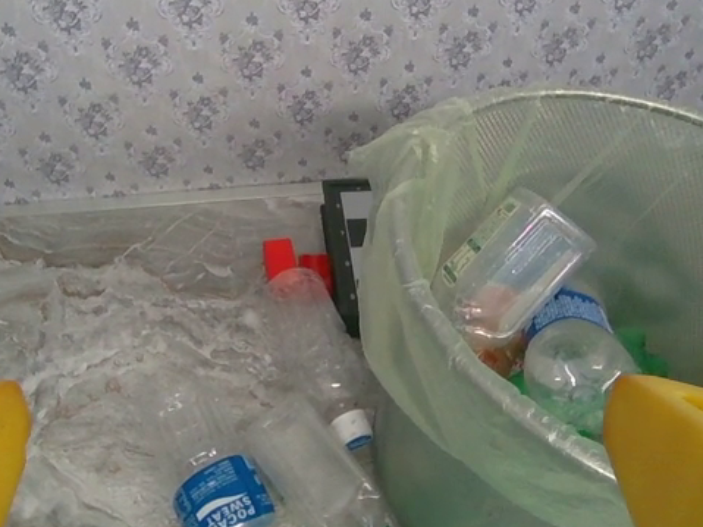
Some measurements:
Which way, and how far, should the hand shift sideways to be centered on the bin seen at (665,182)? Answer in inches.
=> 9.3 inches to the right
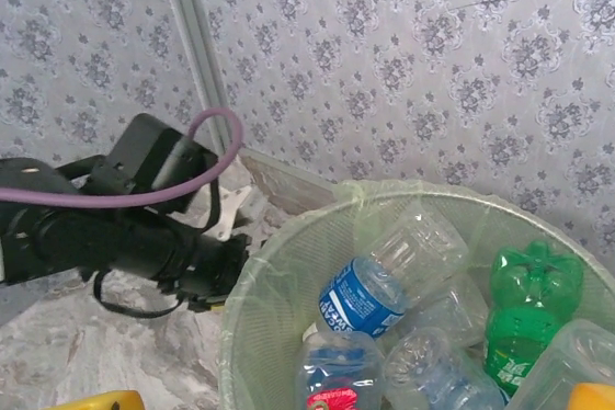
Which way, and how far, should the hand shift sideways to be centered on the green bottle seen at (534,283)? Answer in inches.
=> 4.7 inches to the right
